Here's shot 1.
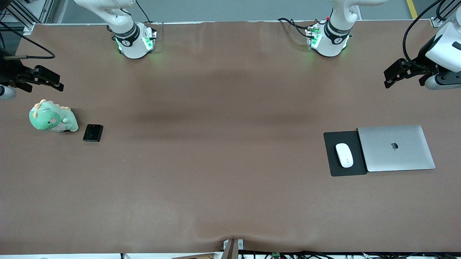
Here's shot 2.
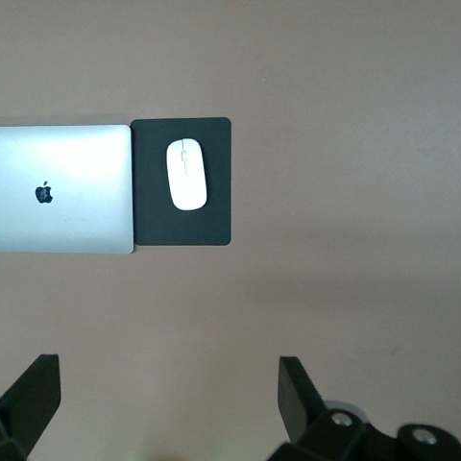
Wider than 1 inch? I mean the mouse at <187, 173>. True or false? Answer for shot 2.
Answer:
true
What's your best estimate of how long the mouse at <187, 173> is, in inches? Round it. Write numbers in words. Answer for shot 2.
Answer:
four inches
